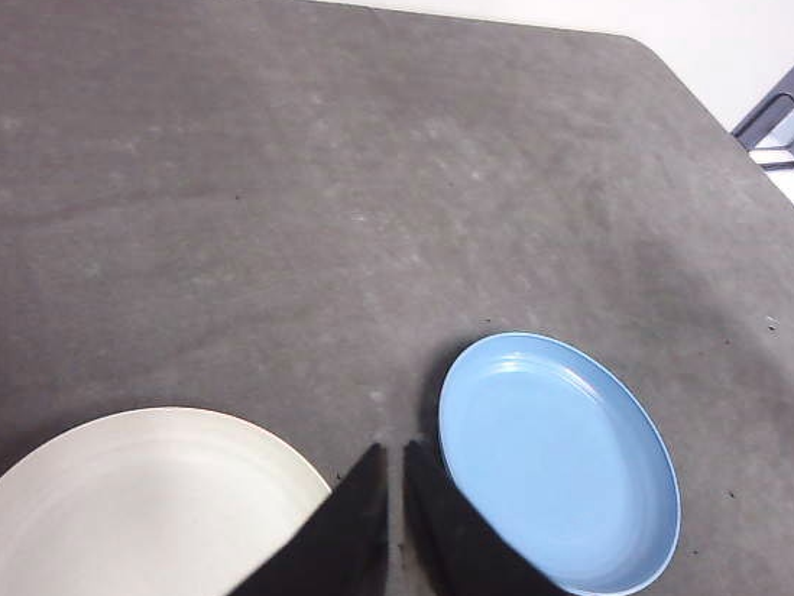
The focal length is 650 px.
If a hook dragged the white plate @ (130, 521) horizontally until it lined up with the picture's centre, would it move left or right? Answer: Right.
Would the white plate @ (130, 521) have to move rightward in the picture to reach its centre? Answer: Yes.
